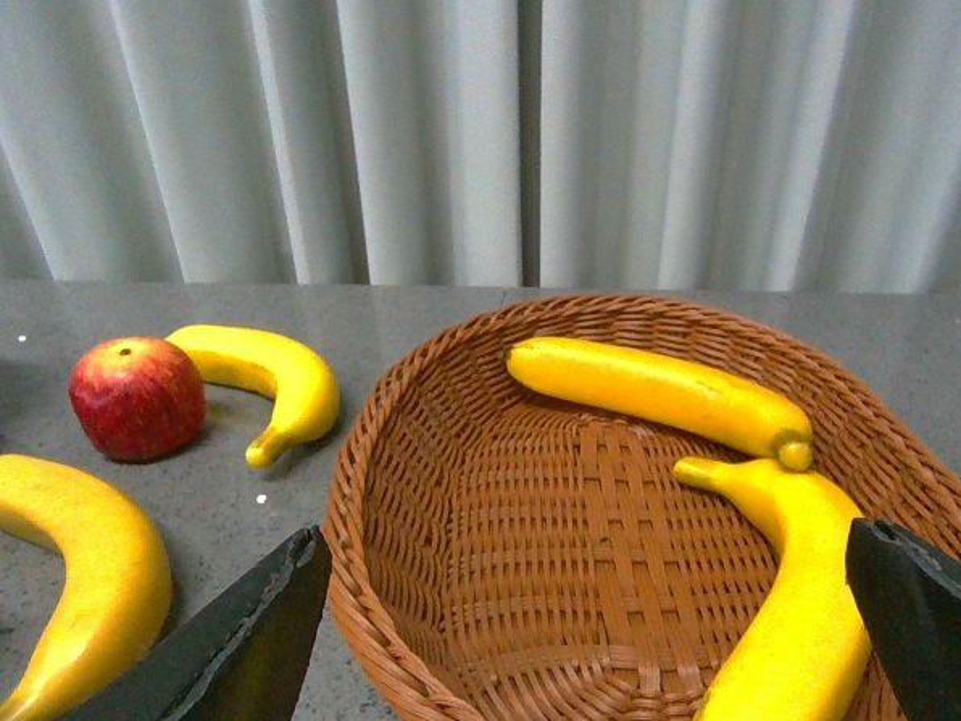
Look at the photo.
1. what's the in-plane offset to the curved banana at (116, 597) from the tool tip's line
Options: right 16.4 cm, down 12.3 cm | left 16.4 cm, up 12.3 cm | left 16.4 cm, down 12.3 cm | right 16.4 cm, up 12.3 cm
left 16.4 cm, down 12.3 cm
2. Which way in the onboard image, up or down, gets the tool pointing at the basket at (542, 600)?
Options: up | down
down
3. Exercise: find the lateral displacement from the fingertips to the apple.
Options: left 22.6 cm | right 22.6 cm
left 22.6 cm
4. How far away from the fingertips is the yellow banana at (700, 399)?
Options: 3.4 cm | 27.1 cm | 6.9 cm | 13.6 cm
27.1 cm
5. From the tips of the fingers, how far forward along the approach axis is the apple?
Options: 11.7 cm | 23.9 cm | 5.7 cm
23.9 cm
